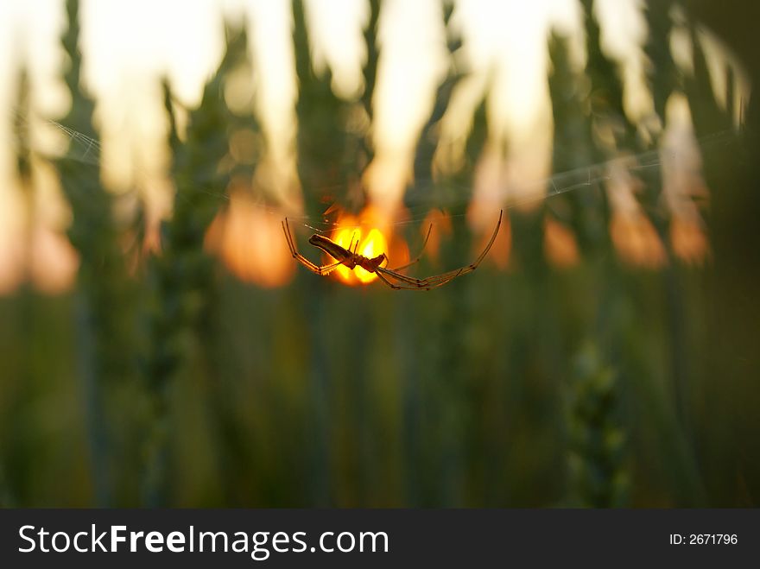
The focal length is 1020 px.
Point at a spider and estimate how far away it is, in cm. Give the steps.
Pixel: (377, 261)
Edges: (291, 254), (474, 269)
Span in pixels = √((474 − 291)² + (269 − 254)²) = 184 px
Real span ≈ 2.1 cm
Depth = focal length × real span ÷ span in pixels = 1020 × 2.1 ÷ 184 = 11.6 cm
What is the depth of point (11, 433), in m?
0.173
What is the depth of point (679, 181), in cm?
14.0
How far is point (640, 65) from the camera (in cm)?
14.2
